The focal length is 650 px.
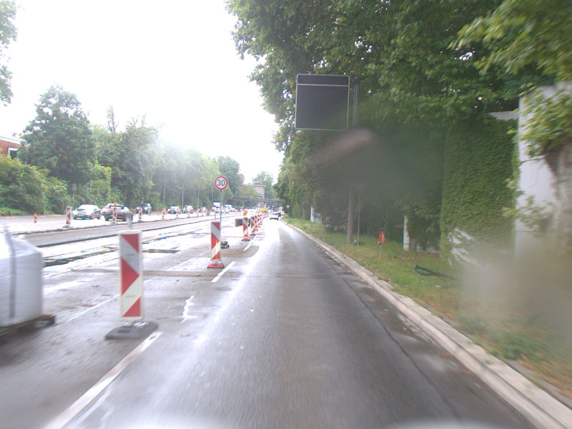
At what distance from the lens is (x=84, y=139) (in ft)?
261

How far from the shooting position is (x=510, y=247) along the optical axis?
16998 mm

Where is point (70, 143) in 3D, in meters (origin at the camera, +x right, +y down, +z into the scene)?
(-26.35, -8.27, 80.69)

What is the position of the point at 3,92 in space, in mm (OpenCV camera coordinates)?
(-18778, -7749, 44112)

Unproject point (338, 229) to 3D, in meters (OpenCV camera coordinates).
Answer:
(3.46, 0.89, 42.32)

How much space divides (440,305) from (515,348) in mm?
3515

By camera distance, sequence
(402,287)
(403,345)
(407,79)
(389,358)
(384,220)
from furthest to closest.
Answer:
1. (384,220)
2. (407,79)
3. (402,287)
4. (403,345)
5. (389,358)

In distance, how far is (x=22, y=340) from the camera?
7752 millimetres

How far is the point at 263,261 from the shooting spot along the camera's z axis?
20.4 m

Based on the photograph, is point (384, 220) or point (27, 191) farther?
point (27, 191)

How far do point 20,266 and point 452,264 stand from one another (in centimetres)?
1219

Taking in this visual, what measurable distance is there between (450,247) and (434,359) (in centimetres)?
1248

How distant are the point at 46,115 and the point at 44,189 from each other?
14.6 m

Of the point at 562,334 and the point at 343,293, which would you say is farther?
the point at 343,293

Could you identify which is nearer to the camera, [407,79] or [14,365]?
[14,365]

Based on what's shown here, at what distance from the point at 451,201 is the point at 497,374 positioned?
13.4 meters

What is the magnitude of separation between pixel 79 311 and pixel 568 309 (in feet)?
22.9

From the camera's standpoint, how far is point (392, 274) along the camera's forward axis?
14370 millimetres

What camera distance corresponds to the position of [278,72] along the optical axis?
36275 mm

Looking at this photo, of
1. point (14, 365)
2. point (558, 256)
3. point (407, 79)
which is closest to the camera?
point (14, 365)

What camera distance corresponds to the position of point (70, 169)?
253ft

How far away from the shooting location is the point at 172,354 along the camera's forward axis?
23.0ft

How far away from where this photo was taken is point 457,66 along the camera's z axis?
18059mm
